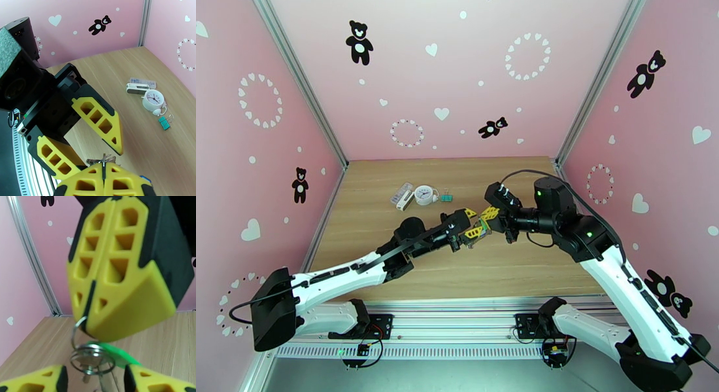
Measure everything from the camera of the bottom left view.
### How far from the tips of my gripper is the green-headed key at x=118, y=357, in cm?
1.7 cm.

